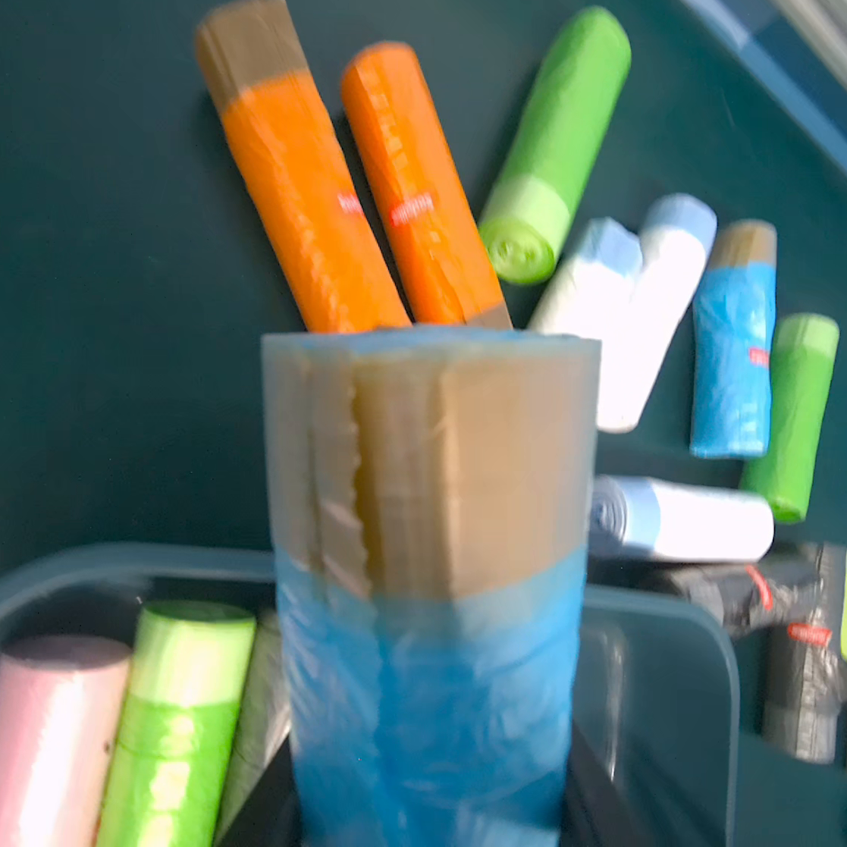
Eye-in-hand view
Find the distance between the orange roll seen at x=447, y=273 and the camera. approximately 23.5 cm
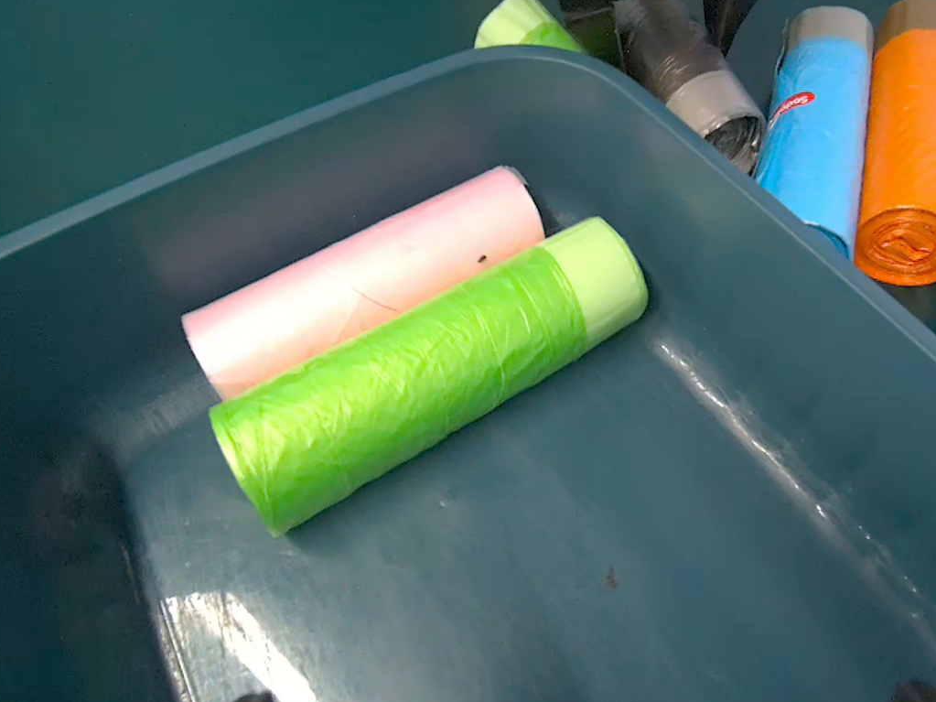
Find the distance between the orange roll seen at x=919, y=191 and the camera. approximately 25.5 cm
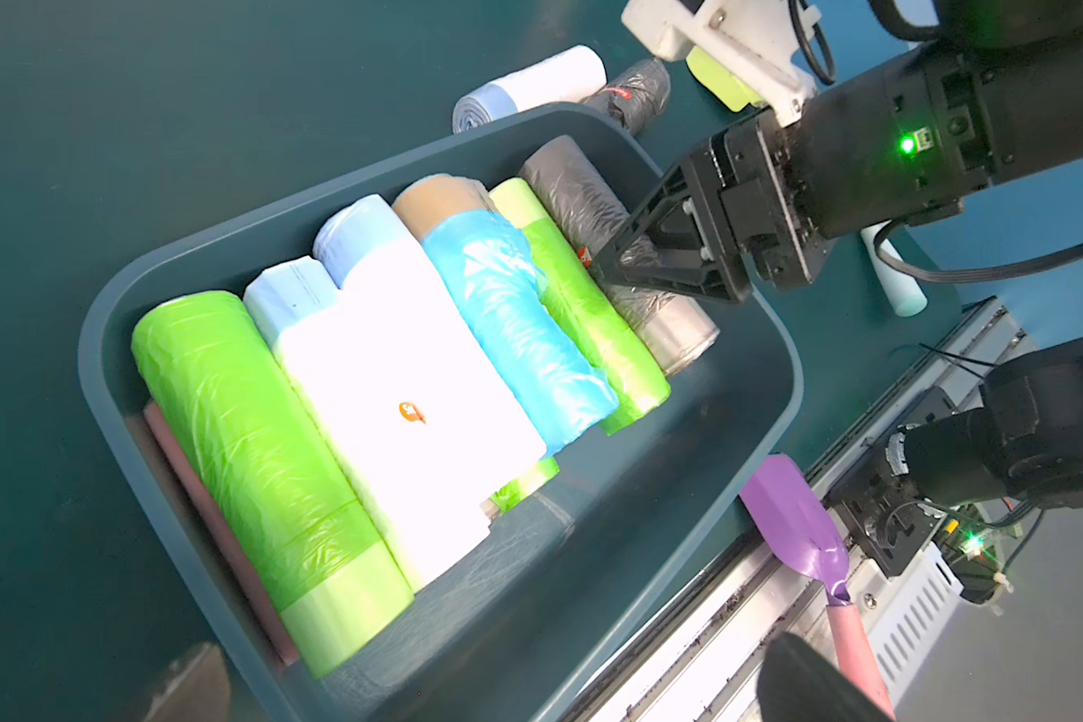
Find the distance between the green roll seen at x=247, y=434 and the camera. approximately 19.9 cm
